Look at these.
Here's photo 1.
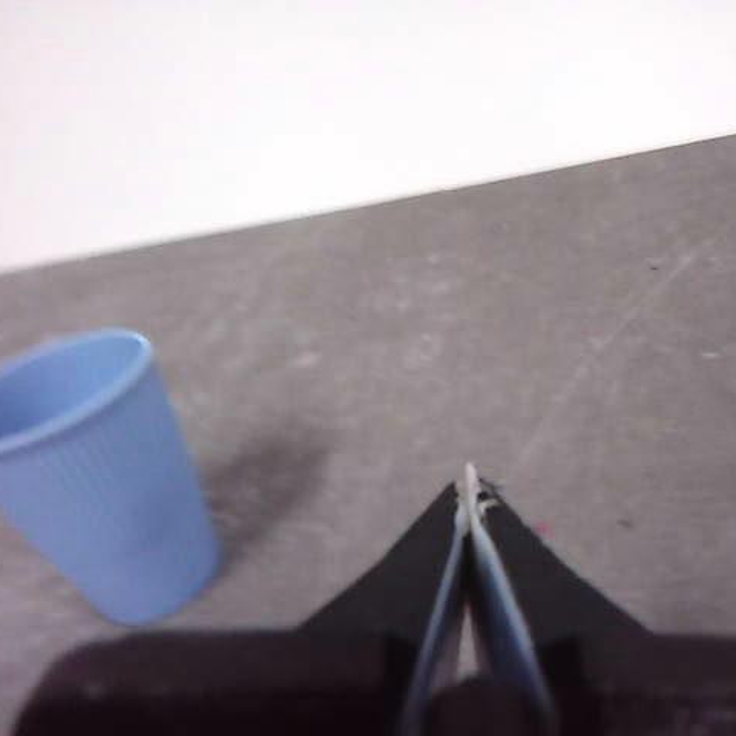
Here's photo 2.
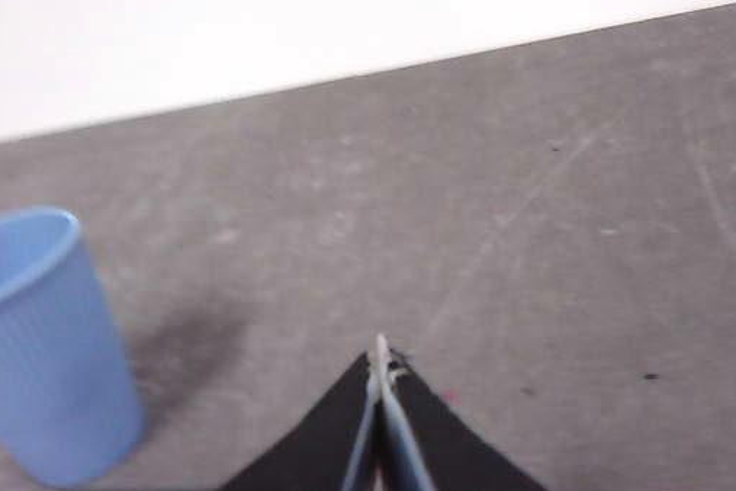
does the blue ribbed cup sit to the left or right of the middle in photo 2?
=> left
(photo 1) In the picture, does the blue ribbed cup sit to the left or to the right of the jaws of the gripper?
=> left
